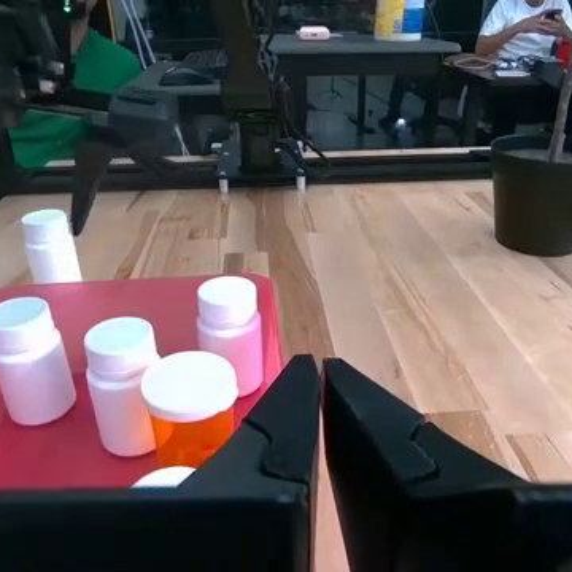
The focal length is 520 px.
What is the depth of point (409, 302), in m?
0.445
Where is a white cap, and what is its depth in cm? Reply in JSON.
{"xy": [188, 386], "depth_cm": 24.2}
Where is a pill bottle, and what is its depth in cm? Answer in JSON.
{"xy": [21, 334], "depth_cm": 28.8}
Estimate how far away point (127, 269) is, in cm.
51.6
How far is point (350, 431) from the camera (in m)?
0.076
